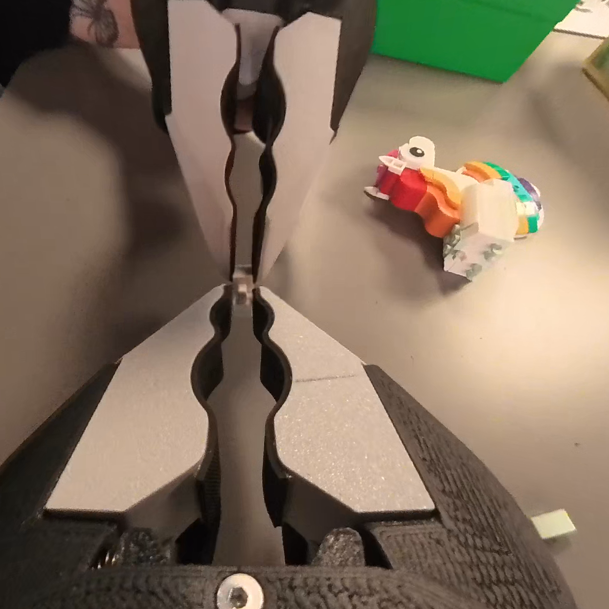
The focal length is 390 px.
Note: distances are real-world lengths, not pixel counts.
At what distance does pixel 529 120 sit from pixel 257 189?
0.260 metres

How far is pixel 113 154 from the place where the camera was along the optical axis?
220mm

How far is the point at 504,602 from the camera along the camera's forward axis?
5.6 cm

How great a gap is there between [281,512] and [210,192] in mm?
113

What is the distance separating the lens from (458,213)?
237mm

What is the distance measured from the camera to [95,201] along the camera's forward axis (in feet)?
0.655

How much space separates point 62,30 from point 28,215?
0.456 feet

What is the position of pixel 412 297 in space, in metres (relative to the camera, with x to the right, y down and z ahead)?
(0.056, -0.003, 0.227)

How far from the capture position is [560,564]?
172 millimetres

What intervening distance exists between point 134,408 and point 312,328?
5.3cm

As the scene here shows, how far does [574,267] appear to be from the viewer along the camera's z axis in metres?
0.279

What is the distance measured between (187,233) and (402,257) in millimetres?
124

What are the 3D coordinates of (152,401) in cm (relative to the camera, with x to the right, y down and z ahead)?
(-3.3, 2.1, 8.0)

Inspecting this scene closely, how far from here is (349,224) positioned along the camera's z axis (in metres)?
0.244

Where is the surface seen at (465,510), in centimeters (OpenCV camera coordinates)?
(2.6, 3.4, 6.7)

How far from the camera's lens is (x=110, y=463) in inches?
2.59

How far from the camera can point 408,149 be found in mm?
255

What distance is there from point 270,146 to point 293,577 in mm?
139
